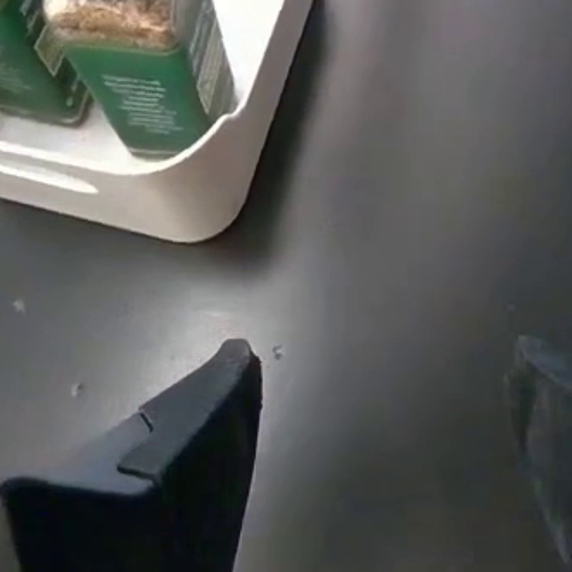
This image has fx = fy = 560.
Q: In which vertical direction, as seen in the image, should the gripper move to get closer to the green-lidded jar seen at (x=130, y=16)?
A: up
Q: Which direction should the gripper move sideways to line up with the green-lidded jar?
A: left
